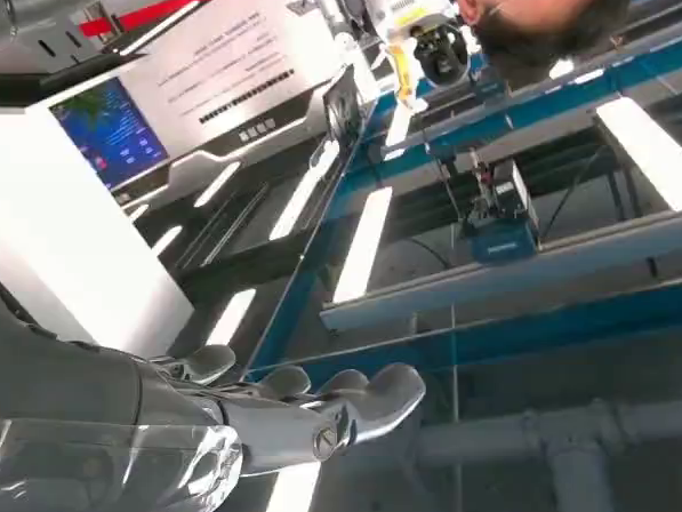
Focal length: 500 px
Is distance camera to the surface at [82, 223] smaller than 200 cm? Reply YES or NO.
NO

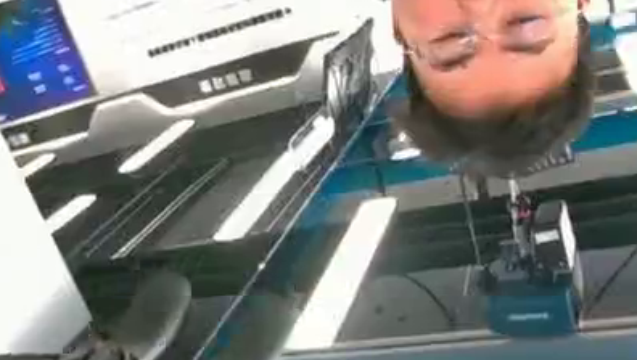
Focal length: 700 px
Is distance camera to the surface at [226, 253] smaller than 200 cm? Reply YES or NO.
NO

